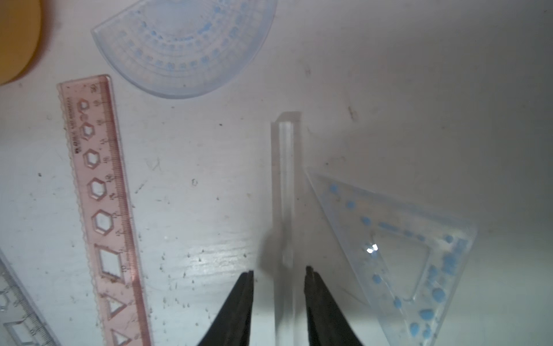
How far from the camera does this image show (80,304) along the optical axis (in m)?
0.120

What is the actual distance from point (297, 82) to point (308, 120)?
1.9 centimetres

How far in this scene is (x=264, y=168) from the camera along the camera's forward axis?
0.105 meters

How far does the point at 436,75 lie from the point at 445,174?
0.151 feet

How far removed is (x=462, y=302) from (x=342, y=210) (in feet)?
0.249

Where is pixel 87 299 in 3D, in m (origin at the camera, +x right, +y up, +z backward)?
(-0.117, -0.073, -0.119)

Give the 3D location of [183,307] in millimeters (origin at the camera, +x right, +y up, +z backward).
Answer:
(-55, -74, -114)

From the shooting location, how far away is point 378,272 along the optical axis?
103 mm

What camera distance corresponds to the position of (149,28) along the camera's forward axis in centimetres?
10.5

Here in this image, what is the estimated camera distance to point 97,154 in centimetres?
11.2

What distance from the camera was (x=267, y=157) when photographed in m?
0.104

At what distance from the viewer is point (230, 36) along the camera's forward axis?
0.334 feet

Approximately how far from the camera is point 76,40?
0.358ft

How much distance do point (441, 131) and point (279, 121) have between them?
8.1 centimetres
